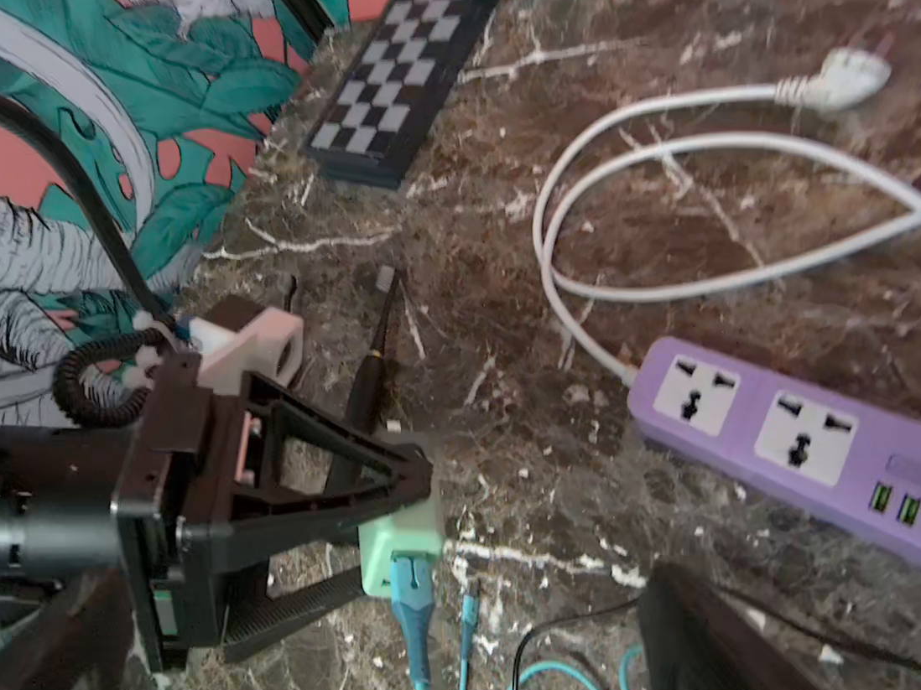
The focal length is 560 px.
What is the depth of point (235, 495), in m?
0.178
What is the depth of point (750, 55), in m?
0.420
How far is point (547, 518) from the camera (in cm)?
34.6
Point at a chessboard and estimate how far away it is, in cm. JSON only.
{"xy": [367, 136], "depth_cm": 56.1}
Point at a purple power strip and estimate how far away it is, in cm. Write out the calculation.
Position in the image: (916, 489)
Endpoints: (820, 516), (860, 402)
Span in pixels = √((860 − 820)² + (516 − 402)²) = 121 px
True span ≈ 5.4 cm
Distance from the camera = focal length × true span / span in pixels = 560 × 5.4 / 121 = 25.0 cm
